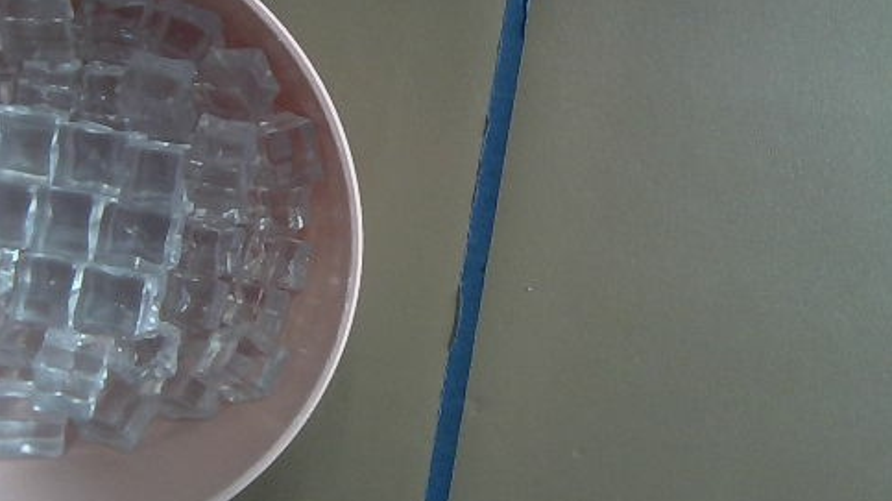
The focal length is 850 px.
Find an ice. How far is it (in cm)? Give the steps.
Position in the image: (23, 431)
Edges: (24, 454), (31, 381)
Apparent size = sqrt((31 - 24)^2 + (454 - 381)^2) = 73 px
Real size: about 2.6 cm
Distance from the camera = focal length * real size / apparent size = 850 * 2.6 / 73 = 30.3 cm
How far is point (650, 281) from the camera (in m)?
0.368
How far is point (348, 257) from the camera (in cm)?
27.0
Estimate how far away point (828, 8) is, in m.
0.364
